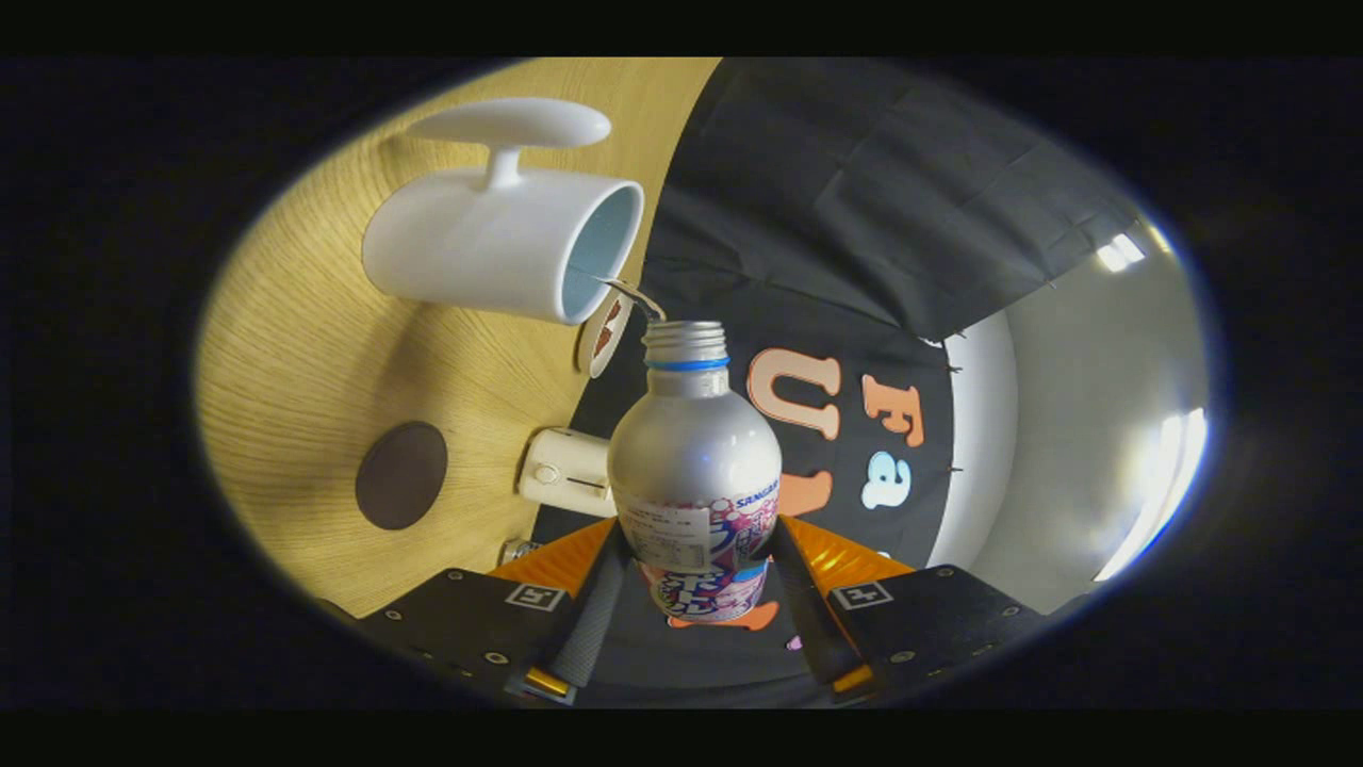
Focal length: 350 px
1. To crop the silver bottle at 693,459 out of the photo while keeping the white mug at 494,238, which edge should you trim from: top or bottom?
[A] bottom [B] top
[A]
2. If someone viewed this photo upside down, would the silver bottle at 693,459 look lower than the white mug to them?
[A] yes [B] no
[B]
